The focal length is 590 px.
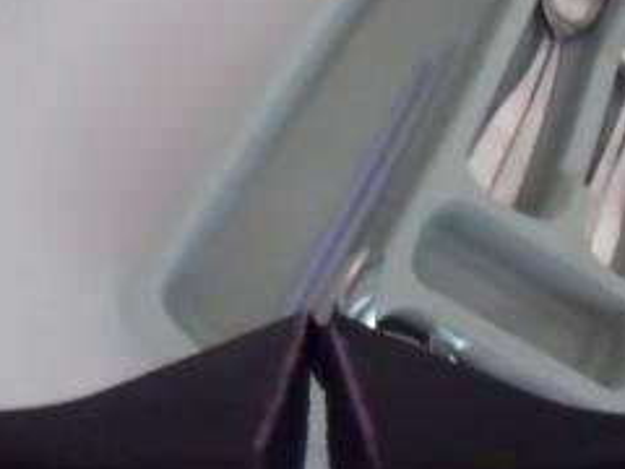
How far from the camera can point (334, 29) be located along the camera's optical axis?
0.929ft

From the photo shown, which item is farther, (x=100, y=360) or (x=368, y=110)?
(x=368, y=110)

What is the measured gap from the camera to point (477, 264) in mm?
274

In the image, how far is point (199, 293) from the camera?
264 mm

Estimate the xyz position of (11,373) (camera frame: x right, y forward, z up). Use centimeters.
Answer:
(-13.8, 24.5, -6.7)

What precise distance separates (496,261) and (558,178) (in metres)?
0.054

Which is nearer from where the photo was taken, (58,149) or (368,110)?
(58,149)

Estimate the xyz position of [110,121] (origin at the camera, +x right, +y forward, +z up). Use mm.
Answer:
(-102, 284, 56)

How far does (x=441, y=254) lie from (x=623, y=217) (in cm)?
12.0

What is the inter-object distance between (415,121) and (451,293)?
0.093 meters

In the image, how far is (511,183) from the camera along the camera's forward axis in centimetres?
30.1

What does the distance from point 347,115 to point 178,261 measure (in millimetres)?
119

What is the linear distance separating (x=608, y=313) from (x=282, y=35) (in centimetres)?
22.3

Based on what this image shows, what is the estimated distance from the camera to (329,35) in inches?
10.98

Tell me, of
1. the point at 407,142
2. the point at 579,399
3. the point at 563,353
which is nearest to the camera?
the point at 579,399

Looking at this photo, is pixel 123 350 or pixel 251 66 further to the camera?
pixel 251 66

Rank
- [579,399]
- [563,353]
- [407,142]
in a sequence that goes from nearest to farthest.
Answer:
[579,399] < [563,353] < [407,142]

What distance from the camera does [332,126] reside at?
11.72 inches

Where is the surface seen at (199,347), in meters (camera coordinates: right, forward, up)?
(-0.045, 0.231, -0.046)

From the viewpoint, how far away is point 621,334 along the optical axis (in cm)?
25.5

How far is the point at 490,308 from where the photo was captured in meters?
0.271

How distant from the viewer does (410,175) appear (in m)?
0.276

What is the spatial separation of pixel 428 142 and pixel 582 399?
14.3cm
